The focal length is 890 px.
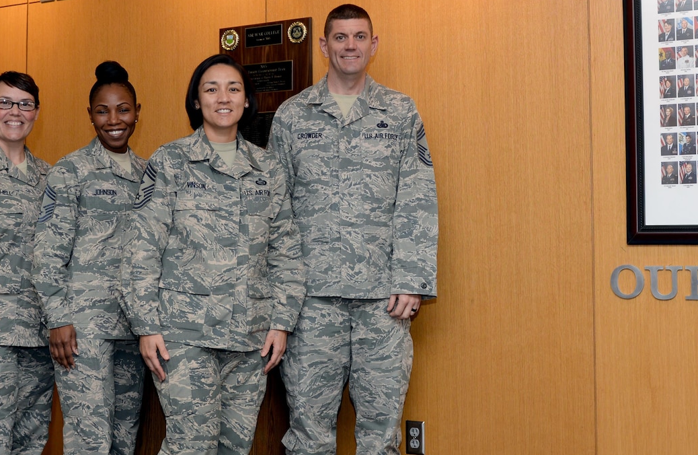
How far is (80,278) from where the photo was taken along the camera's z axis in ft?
9.85

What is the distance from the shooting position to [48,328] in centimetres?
301

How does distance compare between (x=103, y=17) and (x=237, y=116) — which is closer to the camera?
(x=237, y=116)

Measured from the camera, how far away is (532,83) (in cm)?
318

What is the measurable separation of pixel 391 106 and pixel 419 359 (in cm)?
96

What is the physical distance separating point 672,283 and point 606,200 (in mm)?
358

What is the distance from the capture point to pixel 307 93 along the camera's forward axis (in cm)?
324

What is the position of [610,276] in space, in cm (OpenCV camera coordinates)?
(91, 17, 304)

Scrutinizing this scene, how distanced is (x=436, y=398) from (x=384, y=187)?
837 mm

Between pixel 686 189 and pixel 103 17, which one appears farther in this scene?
pixel 103 17

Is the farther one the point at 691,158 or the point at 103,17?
the point at 103,17

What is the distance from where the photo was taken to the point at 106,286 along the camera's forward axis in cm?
303

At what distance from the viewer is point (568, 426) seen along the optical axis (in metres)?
3.09

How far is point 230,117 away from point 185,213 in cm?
34

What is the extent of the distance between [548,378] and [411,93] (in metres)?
1.19

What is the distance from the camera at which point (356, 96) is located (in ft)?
10.5

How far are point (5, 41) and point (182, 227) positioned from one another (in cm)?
227

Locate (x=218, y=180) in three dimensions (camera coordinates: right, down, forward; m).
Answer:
(-0.42, -0.15, 2.87)

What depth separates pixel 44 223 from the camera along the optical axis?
302cm

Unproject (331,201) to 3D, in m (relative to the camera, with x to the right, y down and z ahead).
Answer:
(-0.06, -0.09, 3.13)

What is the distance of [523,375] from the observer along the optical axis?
10.4 feet
